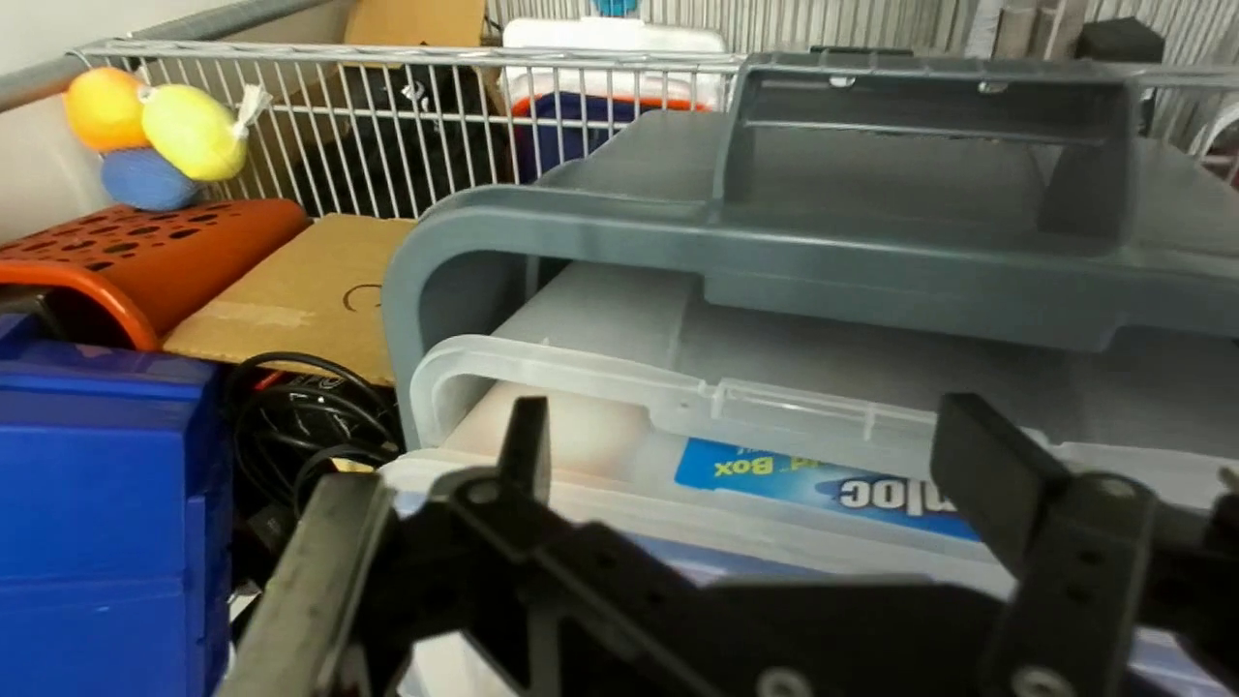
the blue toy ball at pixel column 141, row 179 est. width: 2 inches.
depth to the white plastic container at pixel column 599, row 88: 22 inches.
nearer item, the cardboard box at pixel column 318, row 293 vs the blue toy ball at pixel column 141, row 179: The cardboard box.
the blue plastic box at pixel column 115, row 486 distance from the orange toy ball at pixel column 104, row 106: 15 inches.
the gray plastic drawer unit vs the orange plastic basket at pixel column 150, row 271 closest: The gray plastic drawer unit.
